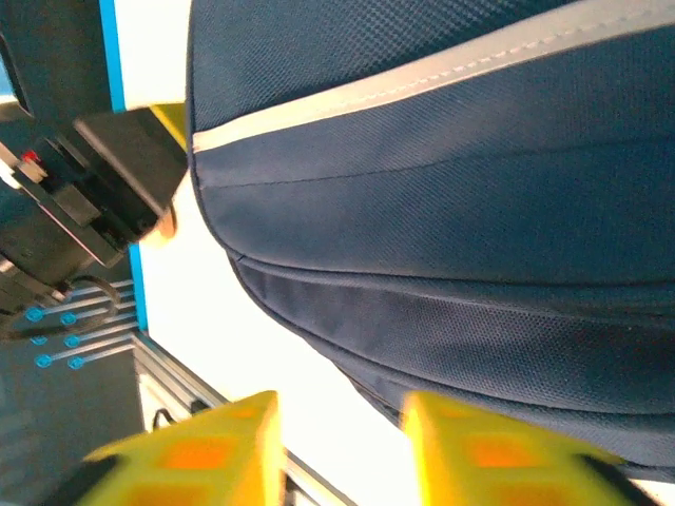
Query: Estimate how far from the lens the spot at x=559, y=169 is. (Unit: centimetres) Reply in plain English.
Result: The range from the camera to the spot at x=559, y=169 is 10.9 centimetres.
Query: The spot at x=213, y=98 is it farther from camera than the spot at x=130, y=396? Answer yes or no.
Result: no
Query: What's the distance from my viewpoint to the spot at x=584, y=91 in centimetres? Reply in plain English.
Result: The depth of the spot at x=584, y=91 is 9.7 centimetres.
